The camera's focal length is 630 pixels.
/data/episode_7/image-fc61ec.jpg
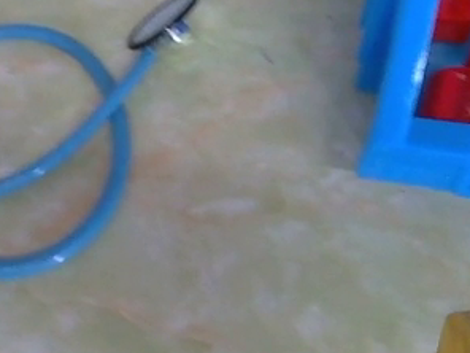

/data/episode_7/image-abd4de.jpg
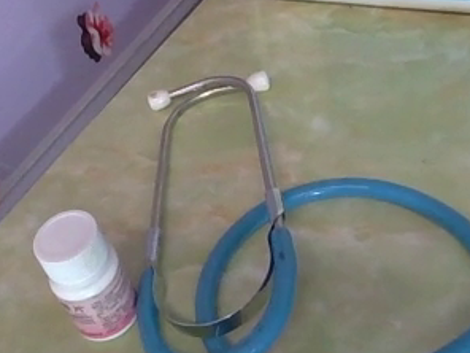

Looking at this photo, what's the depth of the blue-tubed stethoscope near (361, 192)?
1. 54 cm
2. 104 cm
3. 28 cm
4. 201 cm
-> 3.
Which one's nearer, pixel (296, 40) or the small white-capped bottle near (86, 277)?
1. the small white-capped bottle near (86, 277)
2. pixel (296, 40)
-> 1.
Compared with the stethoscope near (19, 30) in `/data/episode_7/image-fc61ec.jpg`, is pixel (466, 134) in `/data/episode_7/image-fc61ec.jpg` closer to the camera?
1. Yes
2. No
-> 1.
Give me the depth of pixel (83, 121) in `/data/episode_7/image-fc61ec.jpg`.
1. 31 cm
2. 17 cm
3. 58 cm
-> 1.
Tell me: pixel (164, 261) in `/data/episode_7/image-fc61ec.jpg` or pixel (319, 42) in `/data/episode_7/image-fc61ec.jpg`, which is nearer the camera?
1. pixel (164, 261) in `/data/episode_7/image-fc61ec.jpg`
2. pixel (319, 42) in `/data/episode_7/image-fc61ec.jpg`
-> 1.
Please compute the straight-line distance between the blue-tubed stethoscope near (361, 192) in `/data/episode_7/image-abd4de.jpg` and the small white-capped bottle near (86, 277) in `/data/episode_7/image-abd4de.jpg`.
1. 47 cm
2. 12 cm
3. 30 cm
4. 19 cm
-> 2.
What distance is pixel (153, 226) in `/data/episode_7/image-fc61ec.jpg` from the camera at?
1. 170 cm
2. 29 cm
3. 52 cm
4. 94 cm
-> 2.
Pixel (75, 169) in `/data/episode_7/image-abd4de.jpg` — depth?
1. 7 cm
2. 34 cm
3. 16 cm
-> 2.
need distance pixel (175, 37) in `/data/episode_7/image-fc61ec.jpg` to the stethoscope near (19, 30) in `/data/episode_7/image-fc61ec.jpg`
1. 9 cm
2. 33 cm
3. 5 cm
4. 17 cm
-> 1.
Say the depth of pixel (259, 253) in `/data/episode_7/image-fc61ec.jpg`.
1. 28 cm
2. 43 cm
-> 1.
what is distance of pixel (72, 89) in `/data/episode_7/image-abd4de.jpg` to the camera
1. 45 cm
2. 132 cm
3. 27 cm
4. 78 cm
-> 1.
